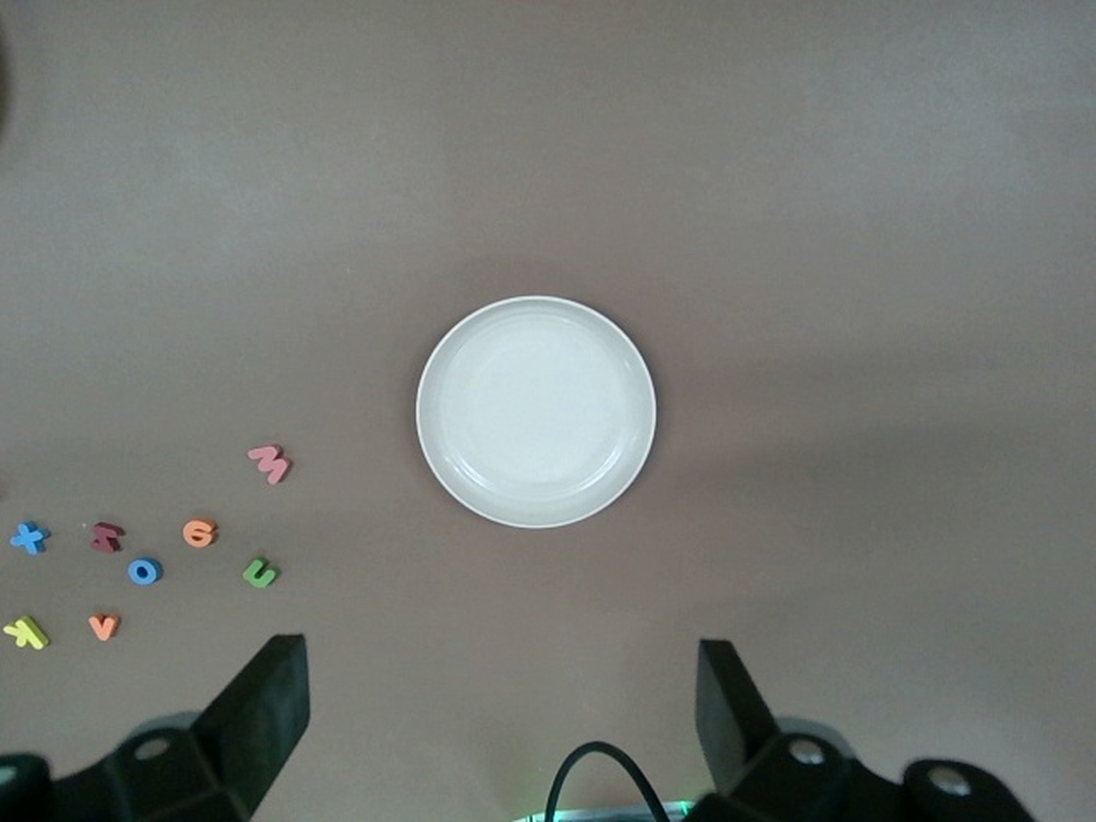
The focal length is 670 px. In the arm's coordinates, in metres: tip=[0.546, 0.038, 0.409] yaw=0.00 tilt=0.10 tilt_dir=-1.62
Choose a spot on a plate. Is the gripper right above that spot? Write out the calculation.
Plate: pixel (535, 410)
Where the gripper would land: (536, 380)
Gap right in the image ≈ -0.002 m
Gap up in the image ≈ -0.026 m
Image right, in the arm's axes = (cos(yaw), sin(yaw)) = (cos(0.00), sin(0.00)) = (1.000, 0.000)
Image up, in the arm's axes = (-sin(yaw), cos(yaw)) = (0.000, 1.000)
Move = gap right × image right + gap up × image up = -0.002 × (1.000, 0.000) + (-0.026) × (0.000, 1.000) = (-0.002, -0.026) m
Goal = tip + move = (0.546, 0.038) + (-0.002, -0.026) = (0.544, 0.012) m
Length of the move = √((-0.002)² + (-0.026)²) = 0.026 m
Lined up (within 0.02 m)? 0.026 ≥ 0.02, so no
